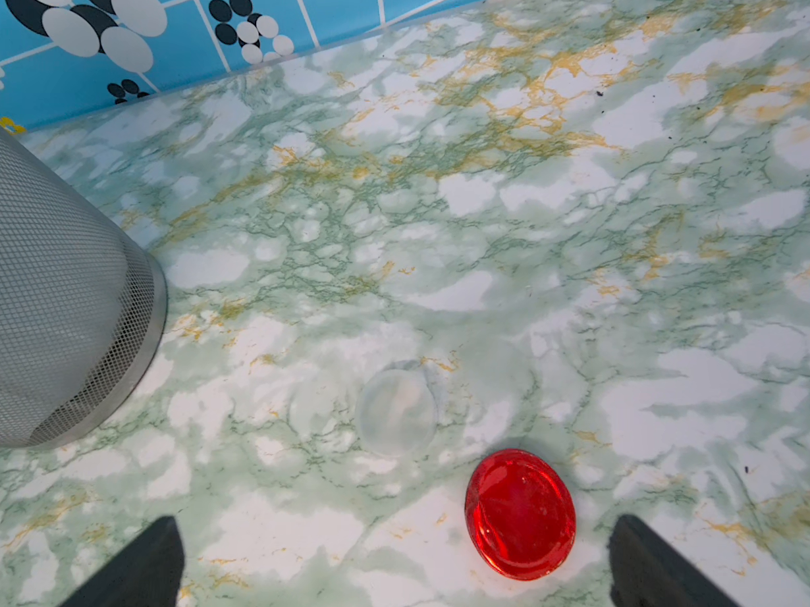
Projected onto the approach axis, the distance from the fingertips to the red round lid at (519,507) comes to 115 millimetres.
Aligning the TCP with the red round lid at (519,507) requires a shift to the right.
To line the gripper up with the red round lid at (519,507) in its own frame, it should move 77 millimetres to the right and 132 millimetres down.
